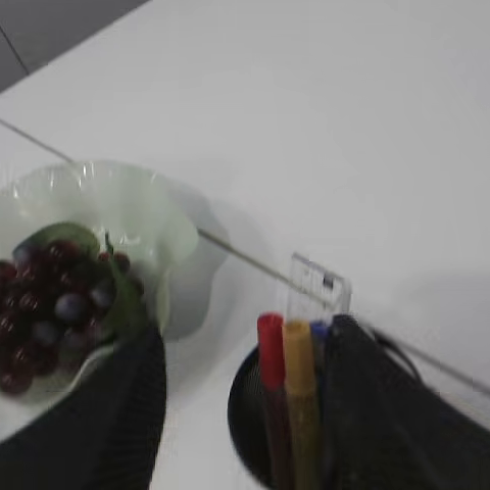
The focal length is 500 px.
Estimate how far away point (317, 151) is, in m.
0.464
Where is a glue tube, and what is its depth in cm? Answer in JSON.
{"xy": [270, 324], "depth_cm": 21.3}
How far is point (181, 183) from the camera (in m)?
0.475
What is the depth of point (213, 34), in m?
0.660
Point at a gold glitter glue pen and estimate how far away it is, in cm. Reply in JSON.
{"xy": [297, 334], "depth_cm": 19.6}
